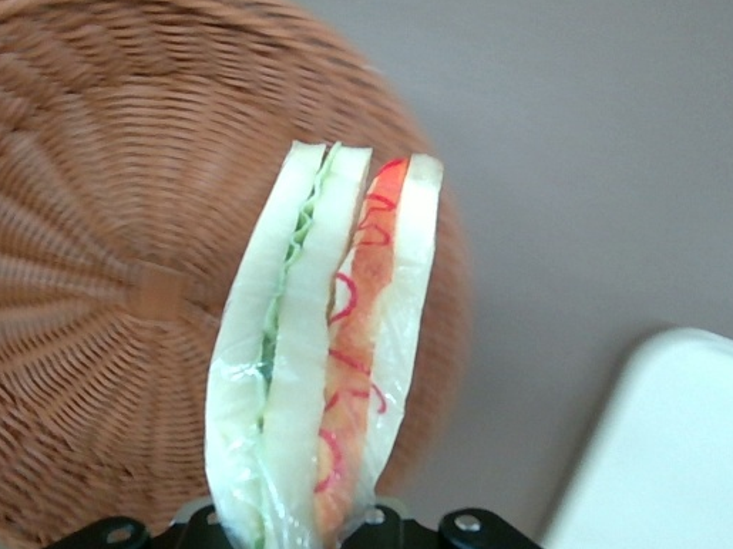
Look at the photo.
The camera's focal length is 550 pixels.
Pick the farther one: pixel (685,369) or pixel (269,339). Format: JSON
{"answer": "pixel (685,369)"}

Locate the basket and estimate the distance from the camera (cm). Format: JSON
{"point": [53, 289], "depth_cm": 28}

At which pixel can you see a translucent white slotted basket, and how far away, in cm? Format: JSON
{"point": null, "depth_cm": null}

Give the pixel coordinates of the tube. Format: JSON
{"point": null}

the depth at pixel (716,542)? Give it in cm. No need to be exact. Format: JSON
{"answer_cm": 33}

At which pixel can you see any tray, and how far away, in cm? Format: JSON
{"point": [692, 487], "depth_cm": 33}

